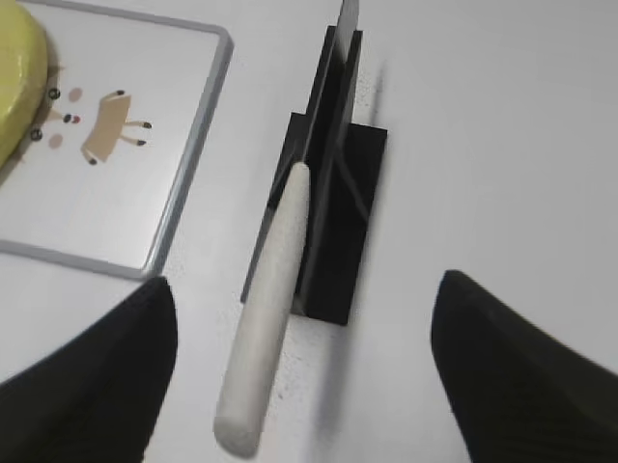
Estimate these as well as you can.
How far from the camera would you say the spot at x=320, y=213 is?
I'd say 0.25 m.
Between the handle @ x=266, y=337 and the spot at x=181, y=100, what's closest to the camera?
I'd say the handle @ x=266, y=337.
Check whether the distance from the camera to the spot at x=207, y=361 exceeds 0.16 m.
yes
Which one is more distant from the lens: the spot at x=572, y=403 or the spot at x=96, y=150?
The spot at x=96, y=150 is the more distant one.
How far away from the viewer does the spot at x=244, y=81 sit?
Close to 0.40 m.
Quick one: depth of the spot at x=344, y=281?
Around 0.34 m.
